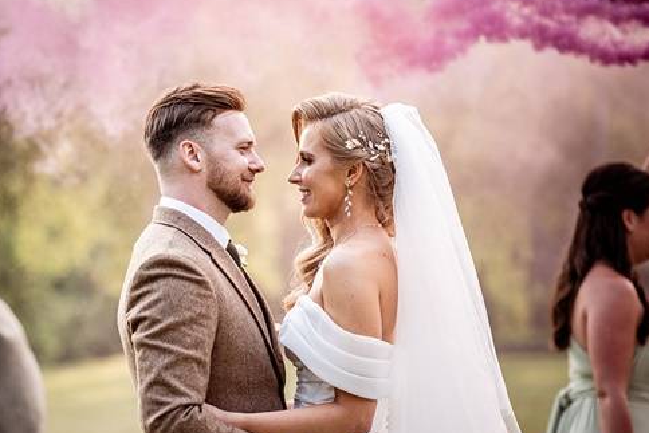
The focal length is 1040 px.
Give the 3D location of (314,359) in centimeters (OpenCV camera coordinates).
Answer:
(-3, 44, 321)

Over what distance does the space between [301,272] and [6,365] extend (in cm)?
148

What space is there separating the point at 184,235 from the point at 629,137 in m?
13.2

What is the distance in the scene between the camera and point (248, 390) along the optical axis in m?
3.22

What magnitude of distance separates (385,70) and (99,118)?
10.3 feet

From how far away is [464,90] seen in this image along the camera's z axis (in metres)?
14.7

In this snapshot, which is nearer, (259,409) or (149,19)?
(259,409)

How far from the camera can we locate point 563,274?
476cm

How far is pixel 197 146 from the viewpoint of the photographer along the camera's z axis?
3410 mm

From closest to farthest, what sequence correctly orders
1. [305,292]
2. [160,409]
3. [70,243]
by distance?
1. [160,409]
2. [305,292]
3. [70,243]

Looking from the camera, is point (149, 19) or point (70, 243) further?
point (70, 243)

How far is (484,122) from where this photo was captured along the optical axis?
49.8 feet

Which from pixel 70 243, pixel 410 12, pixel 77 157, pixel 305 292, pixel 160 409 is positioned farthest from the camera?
pixel 70 243

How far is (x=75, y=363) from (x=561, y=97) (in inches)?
338

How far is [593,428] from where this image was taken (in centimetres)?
458

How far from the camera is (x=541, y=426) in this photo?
554 inches

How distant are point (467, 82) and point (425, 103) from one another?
2.21 ft

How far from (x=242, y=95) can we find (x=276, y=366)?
941 millimetres

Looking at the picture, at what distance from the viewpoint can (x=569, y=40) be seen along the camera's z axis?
4.98 metres

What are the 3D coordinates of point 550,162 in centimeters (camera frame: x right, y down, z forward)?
(337, -80, 1592)

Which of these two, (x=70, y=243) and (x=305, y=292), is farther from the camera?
(x=70, y=243)

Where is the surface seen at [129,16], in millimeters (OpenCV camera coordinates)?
(-1353, -1387, 7158)

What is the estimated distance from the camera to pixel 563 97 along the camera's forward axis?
50.5ft
